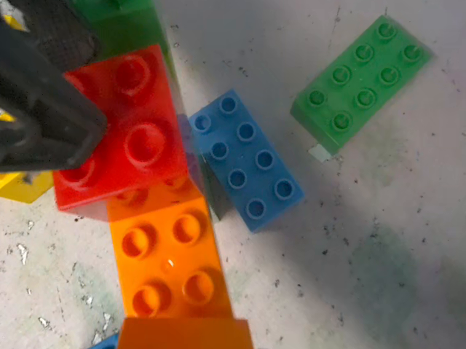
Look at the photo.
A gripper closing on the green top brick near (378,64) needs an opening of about 1.2 inches.
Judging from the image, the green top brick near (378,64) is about 2.7 inches long.
